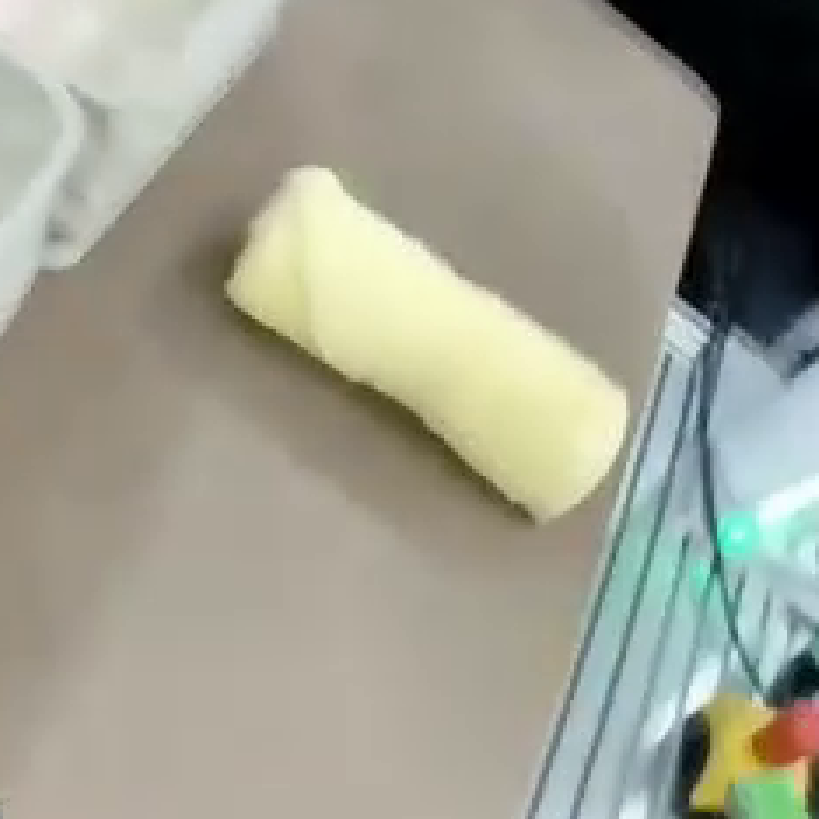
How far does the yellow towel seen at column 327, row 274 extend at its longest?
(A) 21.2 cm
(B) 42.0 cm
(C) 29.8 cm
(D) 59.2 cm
(A)
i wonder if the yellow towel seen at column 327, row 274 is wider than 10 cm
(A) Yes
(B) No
(B)
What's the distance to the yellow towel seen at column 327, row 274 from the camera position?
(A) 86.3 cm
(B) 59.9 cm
(B)
